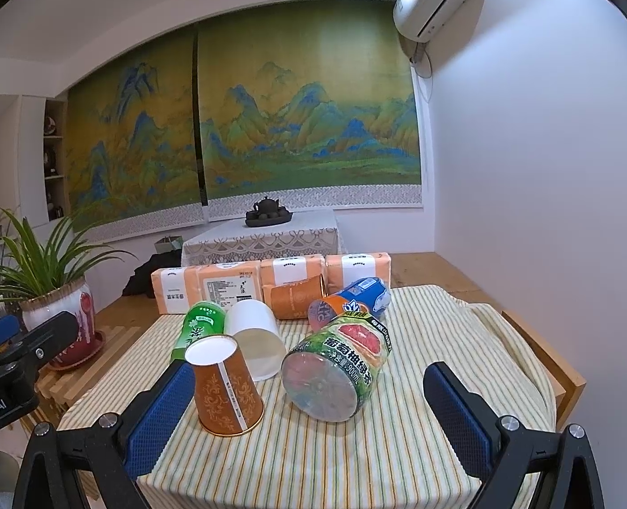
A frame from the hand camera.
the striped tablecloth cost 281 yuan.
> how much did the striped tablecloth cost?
it cost 281 yuan.
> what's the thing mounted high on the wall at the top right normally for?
it's an air conditioner, used for cooling or heating the room.
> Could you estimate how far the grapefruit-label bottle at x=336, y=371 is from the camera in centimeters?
20.6
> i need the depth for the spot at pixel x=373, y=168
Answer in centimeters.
172.0
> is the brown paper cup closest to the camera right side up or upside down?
it's upside down, with its wider rim on the table.
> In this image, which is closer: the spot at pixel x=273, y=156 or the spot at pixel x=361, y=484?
spot at pixel x=361, y=484
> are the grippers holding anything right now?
no, the grippers are open and not holding anything.
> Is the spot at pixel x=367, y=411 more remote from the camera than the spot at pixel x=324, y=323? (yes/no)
no
